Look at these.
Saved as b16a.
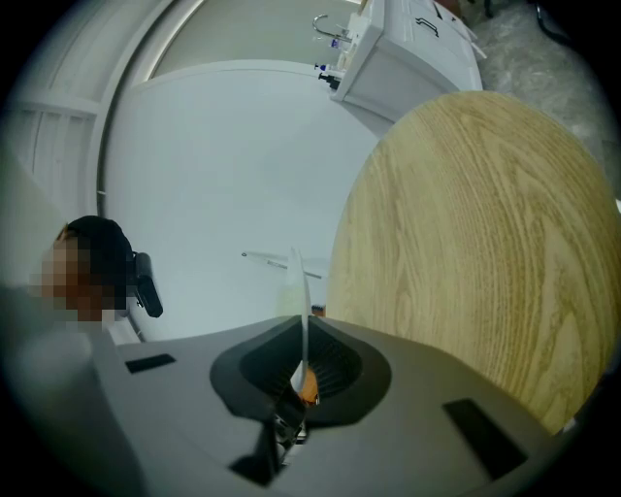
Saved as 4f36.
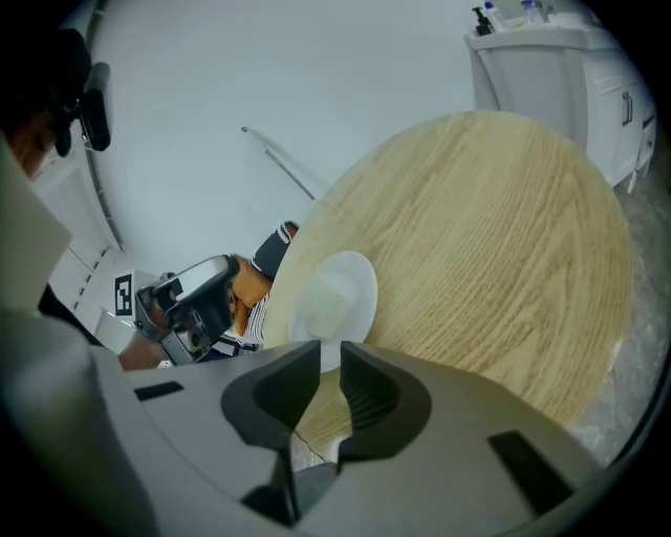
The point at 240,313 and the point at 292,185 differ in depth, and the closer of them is the point at 292,185.
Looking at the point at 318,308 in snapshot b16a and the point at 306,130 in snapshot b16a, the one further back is the point at 318,308 in snapshot b16a.
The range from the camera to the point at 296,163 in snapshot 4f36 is 0.741 meters.
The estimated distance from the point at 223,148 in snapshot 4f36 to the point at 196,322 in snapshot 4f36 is 0.984 meters.
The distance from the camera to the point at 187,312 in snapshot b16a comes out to 1.094 meters.
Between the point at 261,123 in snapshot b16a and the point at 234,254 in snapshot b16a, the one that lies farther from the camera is the point at 234,254 in snapshot b16a.
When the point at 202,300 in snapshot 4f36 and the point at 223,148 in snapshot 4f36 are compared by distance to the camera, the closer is the point at 202,300 in snapshot 4f36.
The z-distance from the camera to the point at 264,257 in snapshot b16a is 0.944 meters.
